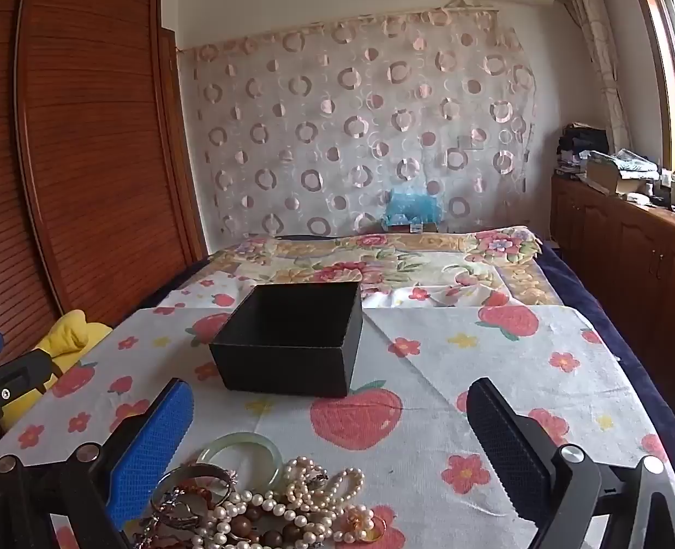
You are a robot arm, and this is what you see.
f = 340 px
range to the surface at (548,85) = 161.1 cm
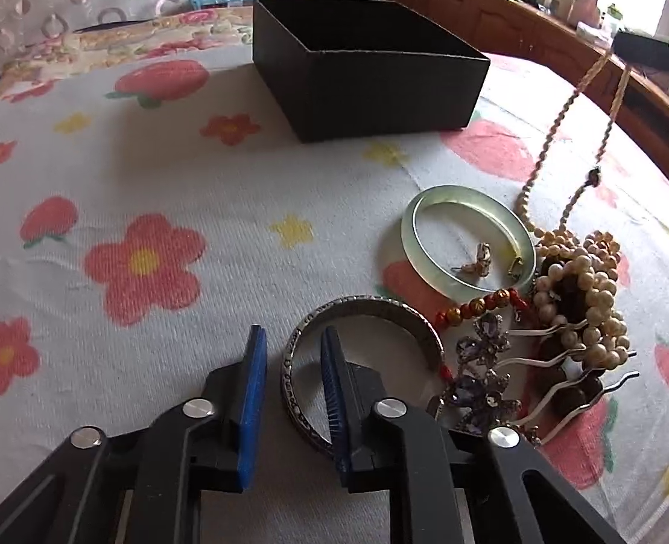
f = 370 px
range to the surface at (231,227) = 16.0 cm
